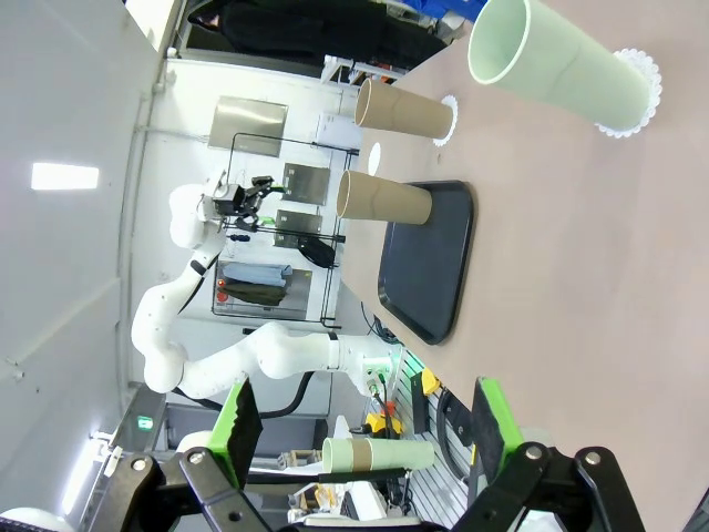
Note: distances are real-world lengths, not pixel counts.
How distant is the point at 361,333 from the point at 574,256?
319.4cm

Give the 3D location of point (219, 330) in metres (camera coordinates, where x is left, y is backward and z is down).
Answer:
(1.474, -4.201, 0.594)

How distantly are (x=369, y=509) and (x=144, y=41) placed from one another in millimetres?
3858

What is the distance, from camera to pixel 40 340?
212.4cm

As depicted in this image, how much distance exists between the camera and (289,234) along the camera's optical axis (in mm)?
4098

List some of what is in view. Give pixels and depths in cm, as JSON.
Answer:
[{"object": "mint cup", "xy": [554, 72], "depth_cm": 24.5}]

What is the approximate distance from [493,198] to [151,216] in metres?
4.09

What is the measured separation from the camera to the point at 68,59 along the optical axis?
5.800ft

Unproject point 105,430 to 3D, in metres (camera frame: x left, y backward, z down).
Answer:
(2.706, -3.574, 1.673)

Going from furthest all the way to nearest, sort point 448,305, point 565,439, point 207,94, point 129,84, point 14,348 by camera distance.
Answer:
point 207,94, point 129,84, point 14,348, point 448,305, point 565,439

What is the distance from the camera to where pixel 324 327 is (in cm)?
440.9

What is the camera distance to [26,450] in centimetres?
184.6

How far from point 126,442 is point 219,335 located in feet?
6.00

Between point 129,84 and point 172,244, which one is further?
point 172,244

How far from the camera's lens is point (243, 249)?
160.31 inches

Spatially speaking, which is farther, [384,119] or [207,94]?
[207,94]

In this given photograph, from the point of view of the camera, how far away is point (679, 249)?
9.84 inches

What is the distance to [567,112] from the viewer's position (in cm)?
38.5
